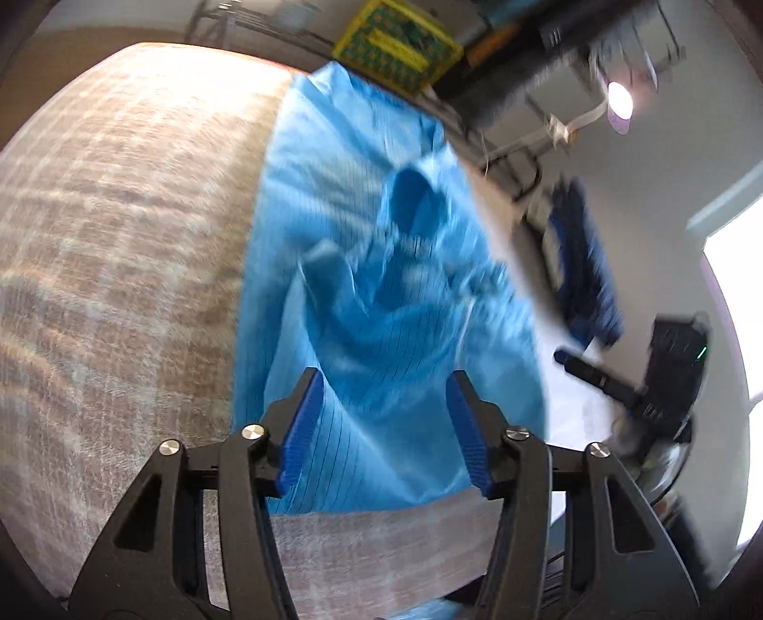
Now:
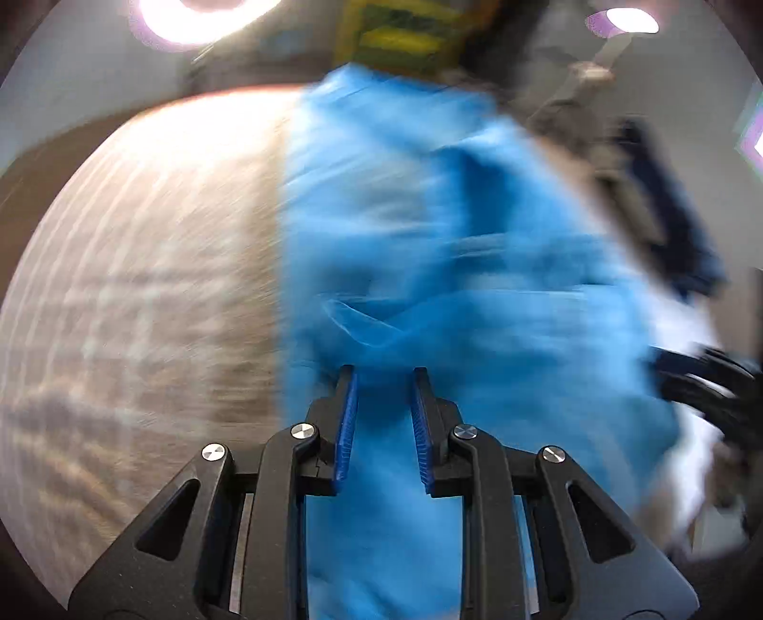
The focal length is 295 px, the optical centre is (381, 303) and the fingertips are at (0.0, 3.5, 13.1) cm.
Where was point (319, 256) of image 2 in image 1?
[282, 219]
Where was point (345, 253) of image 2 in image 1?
[302, 221]
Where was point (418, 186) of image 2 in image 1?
[372, 189]
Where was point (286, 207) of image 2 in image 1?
[264, 173]
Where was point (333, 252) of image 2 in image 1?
[293, 218]
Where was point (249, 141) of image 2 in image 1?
[243, 105]
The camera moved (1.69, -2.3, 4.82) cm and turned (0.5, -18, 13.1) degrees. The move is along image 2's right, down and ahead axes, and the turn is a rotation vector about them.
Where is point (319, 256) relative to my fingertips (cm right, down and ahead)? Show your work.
Same point in image 1: (282, 219)
Lens distortion: too large to triangulate
Estimated depth ~ 16.8 cm
Right of the camera = (x - centre x) * depth / focal length = (319 - 381) * 16.8 / 295 = -3.5 cm
Down from the camera = (y - centre y) * depth / focal length = (256 - 303) * 16.8 / 295 = -2.7 cm
From the fingertips = (right, down, depth) - fingertips = (-3.5, -2.7, 16.8) - (0.0, 3.5, 13.1) = (-3.5, -6.2, 3.7) cm
If I closed now, would that point be between the fingertips? no
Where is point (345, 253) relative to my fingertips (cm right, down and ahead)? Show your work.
Same point in image 1: (302, 221)
Lens distortion: too large to triangulate
Estimated depth ~ 17.3 cm
Right of the camera = (x - centre x) * depth / focal length = (345 - 381) * 17.3 / 295 = -2.1 cm
Down from the camera = (y - centre y) * depth / focal length = (253 - 303) * 17.3 / 295 = -2.9 cm
From the fingertips = (right, down, depth) - fingertips = (-2.1, -2.9, 17.3) - (0.0, 3.5, 13.1) = (-2.1, -6.4, 4.2) cm
If I closed now, would that point be between the fingertips? no
